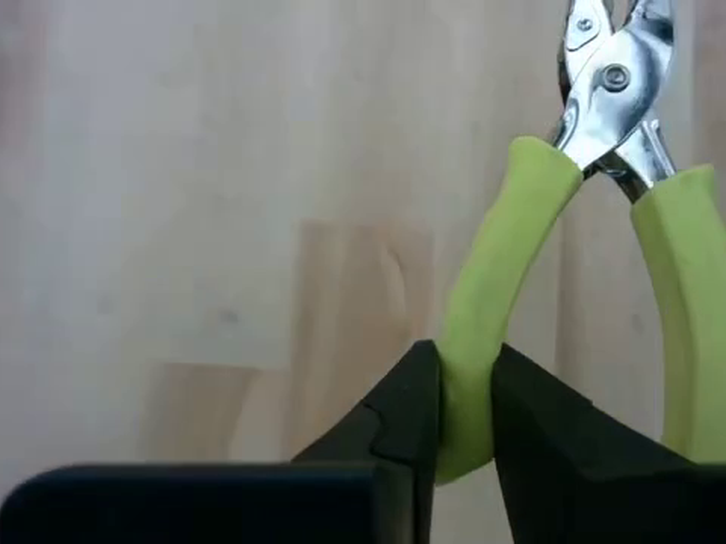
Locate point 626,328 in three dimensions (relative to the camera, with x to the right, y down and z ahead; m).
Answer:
(0.089, 0.019, 0.156)

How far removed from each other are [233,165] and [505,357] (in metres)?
0.114

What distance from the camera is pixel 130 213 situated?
16.6cm

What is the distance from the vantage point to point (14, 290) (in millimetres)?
166

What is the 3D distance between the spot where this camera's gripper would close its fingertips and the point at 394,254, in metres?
0.061

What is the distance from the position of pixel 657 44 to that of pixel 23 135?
7.34 inches

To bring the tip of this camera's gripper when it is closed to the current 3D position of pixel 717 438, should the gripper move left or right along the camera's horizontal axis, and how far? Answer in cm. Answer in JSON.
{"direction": "right", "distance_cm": 4.5}

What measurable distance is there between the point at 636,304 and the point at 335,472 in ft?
0.505

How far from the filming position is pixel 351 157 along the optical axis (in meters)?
0.165

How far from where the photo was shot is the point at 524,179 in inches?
3.85

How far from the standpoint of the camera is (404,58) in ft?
0.551

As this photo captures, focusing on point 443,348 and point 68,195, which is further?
point 68,195

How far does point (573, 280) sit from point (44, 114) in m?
0.183

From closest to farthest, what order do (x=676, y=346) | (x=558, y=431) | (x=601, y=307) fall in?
(x=558, y=431) → (x=676, y=346) → (x=601, y=307)

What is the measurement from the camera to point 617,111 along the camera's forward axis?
97mm

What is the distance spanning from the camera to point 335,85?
16.8 centimetres

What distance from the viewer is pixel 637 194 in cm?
9.7

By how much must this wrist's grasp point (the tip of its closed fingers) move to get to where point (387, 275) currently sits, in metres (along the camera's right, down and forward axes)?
(-0.013, -0.019, 0.054)

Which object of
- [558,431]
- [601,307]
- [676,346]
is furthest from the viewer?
[601,307]

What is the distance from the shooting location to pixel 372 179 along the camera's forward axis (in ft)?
0.540

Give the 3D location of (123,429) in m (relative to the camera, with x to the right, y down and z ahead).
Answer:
(-0.074, 0.049, 0.160)

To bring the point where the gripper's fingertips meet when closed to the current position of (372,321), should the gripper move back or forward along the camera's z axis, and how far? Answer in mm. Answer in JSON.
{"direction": "forward", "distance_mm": 53}

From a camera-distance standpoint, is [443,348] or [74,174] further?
[74,174]

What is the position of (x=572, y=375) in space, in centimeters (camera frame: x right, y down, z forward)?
(7.0, 3.4, 15.6)

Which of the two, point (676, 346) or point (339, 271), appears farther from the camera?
point (339, 271)

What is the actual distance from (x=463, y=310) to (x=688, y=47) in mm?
149

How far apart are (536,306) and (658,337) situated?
1.72 inches
